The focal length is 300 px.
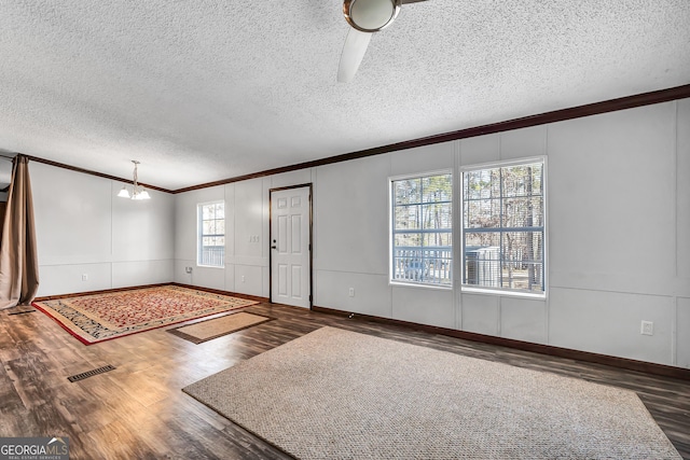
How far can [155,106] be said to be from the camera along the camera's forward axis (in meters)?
3.18

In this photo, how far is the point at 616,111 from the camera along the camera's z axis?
2844 mm

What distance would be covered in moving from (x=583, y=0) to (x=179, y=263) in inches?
326

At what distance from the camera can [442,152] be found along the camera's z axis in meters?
3.81

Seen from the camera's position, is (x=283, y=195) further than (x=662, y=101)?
Yes

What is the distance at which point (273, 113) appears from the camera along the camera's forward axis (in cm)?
330

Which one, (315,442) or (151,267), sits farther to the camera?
(151,267)

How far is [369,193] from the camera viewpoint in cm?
441

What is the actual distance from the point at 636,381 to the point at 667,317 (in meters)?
0.65

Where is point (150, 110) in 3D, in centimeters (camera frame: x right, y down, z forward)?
(-214, -132, 330)

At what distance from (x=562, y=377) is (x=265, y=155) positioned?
4.53 meters

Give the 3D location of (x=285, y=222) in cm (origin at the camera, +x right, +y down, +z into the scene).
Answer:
(-107, -14, 539)

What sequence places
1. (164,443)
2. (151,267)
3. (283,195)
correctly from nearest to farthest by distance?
(164,443)
(283,195)
(151,267)

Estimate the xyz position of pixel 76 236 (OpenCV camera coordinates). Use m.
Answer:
(-5.32, 0.13, 5.93)

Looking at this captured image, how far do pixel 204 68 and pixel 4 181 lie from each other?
17.7 ft

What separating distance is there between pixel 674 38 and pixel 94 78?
14.8 ft

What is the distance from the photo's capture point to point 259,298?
574 centimetres

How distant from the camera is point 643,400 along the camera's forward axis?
2.21 metres

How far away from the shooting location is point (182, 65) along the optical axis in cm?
243

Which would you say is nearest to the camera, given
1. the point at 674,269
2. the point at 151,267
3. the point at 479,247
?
the point at 674,269

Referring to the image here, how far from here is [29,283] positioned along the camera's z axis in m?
5.30

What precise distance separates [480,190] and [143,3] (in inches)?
136

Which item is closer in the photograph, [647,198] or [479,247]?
[647,198]
